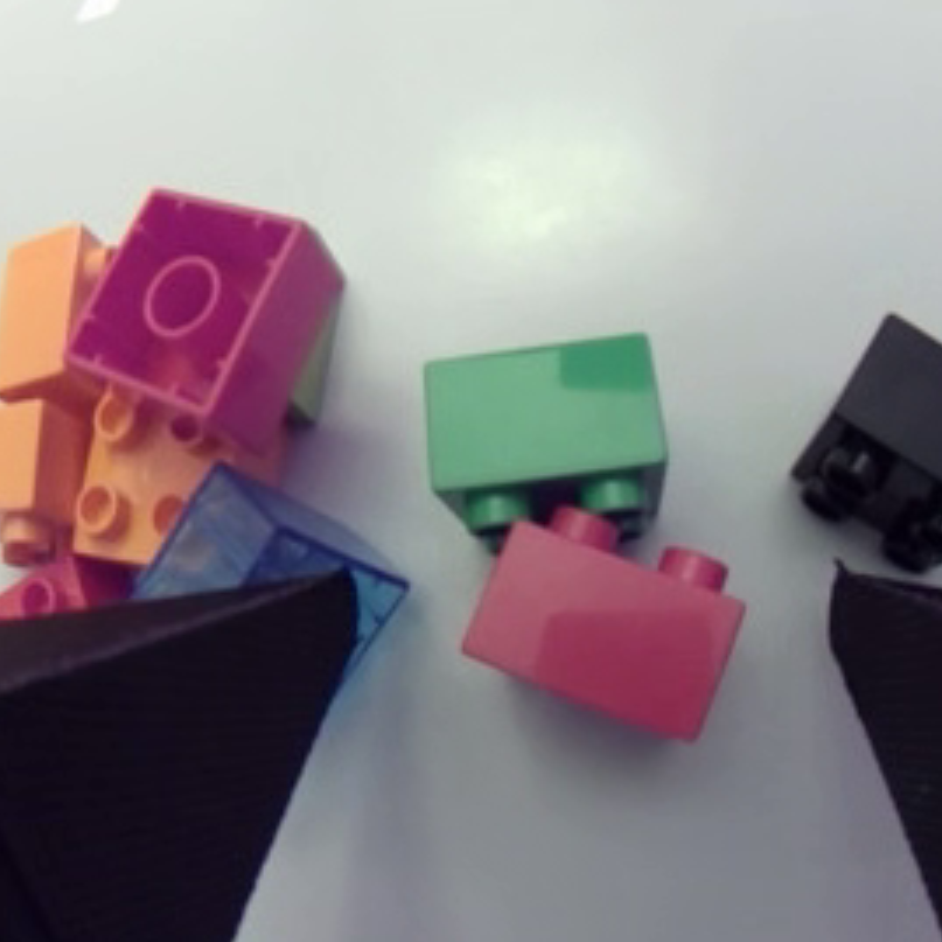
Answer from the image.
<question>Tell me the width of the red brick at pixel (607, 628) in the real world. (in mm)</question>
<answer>19</answer>
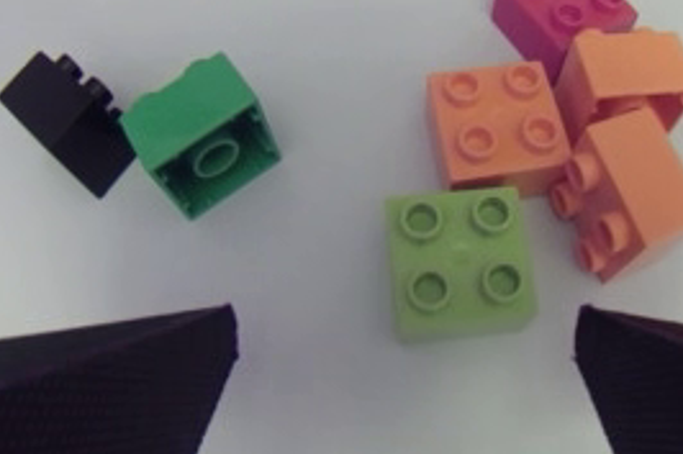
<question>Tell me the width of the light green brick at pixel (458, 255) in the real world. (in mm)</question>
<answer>31</answer>
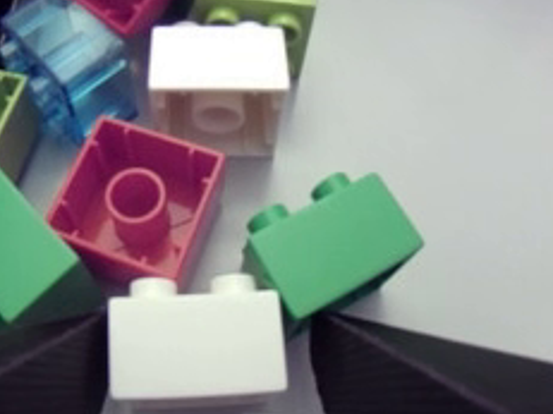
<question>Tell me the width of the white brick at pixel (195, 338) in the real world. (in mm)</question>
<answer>20</answer>
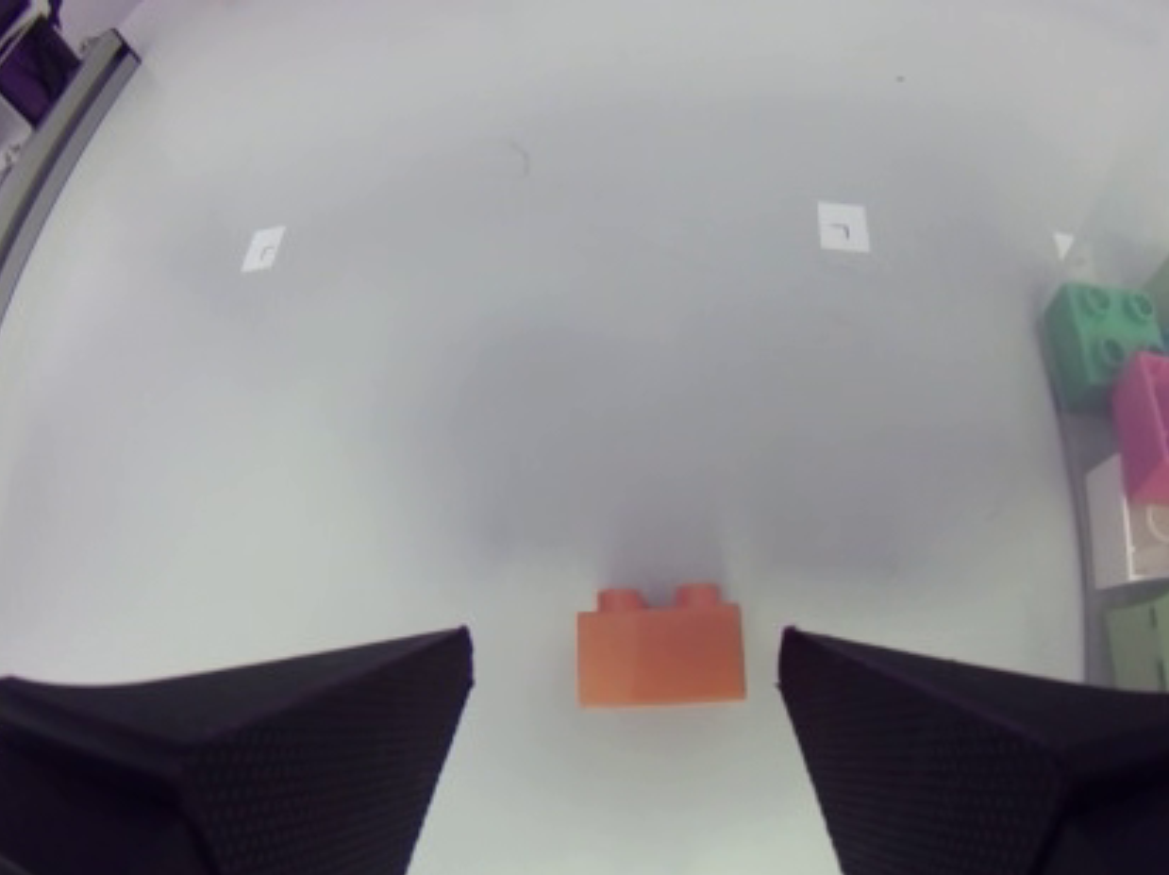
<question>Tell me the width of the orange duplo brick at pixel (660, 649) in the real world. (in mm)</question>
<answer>19</answer>
